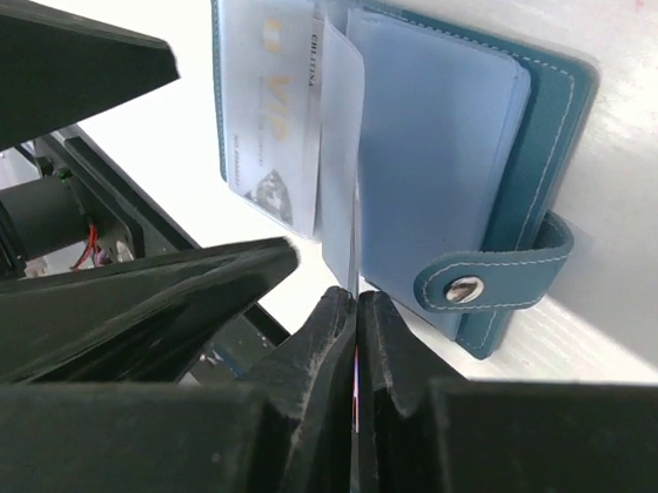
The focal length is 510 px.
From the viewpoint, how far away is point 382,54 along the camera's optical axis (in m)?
0.144

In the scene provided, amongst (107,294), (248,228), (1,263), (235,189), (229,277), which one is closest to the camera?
(107,294)

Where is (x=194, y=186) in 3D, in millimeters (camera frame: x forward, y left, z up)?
(294, 76, 35)

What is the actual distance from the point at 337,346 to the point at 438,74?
7.8 centimetres

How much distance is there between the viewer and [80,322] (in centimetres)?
9.3

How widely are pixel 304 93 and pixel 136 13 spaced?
0.145 metres

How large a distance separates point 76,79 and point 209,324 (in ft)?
0.291

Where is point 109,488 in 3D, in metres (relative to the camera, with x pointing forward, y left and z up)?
(0.031, 0.013, -0.014)

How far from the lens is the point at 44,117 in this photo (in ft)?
0.534

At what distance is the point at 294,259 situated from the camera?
0.140m

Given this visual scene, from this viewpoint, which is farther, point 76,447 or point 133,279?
point 133,279

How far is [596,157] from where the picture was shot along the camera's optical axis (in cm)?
12.0

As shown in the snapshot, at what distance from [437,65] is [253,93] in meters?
0.086

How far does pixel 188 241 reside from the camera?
341 millimetres

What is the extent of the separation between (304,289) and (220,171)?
0.074m

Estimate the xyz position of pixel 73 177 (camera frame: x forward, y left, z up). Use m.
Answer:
(0.431, 0.209, 0.057)

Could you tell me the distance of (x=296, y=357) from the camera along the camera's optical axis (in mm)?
91

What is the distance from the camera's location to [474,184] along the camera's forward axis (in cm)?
13.8

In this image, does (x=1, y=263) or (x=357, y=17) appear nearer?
(x=357, y=17)

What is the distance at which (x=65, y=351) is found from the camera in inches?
3.55

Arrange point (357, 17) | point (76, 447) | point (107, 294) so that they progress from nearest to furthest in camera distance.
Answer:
point (76, 447)
point (107, 294)
point (357, 17)

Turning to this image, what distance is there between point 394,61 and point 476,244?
58 millimetres

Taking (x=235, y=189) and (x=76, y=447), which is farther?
(x=235, y=189)
